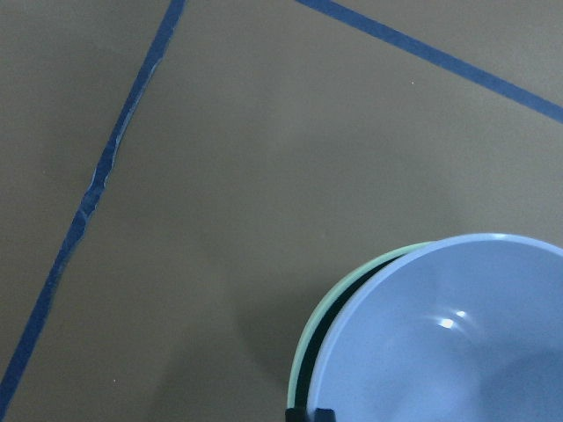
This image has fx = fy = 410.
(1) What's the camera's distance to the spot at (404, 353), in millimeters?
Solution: Estimated at 205 millimeters.
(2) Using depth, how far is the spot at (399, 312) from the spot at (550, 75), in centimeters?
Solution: Estimated: 20 centimeters.
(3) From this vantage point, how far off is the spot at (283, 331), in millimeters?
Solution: Estimated at 252 millimeters.
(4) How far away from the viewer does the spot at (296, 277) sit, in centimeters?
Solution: It's about 25 centimeters away.
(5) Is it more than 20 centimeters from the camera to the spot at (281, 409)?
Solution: yes
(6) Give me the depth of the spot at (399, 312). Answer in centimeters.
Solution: Estimated at 20 centimeters.
